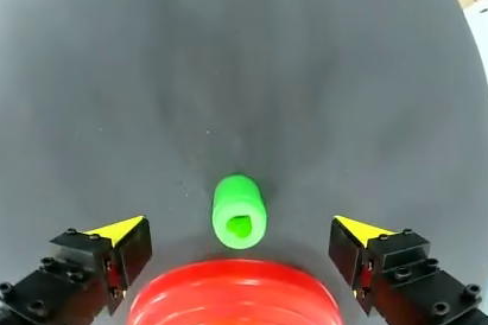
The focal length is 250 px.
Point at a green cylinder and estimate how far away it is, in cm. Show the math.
Pixel: (238, 215)
Endpoints: (213, 211), (265, 211)
Span in the image = 265 − 213 = 52 px
True span ≈ 2.3 cm
Depth = focal length × true span / span in the image = 250 × 2.3 / 52 = 11.1 cm
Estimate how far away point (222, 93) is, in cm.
15.2
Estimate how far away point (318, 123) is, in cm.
15.5
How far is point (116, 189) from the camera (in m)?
0.146
